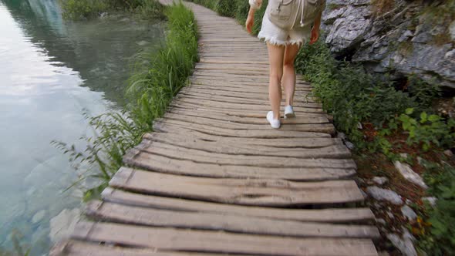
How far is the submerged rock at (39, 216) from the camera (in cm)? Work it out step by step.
Endpoints: (32, 222), (45, 210)
Actual size ≈ 22.1 cm
Size in the image = √((45 - 32)² + (222 - 210)²) = 18 px
Focal length ≈ 220 px
Distance = focal length × actual size / size in the image = 220 × 22.1 / 18 = 270.1 cm
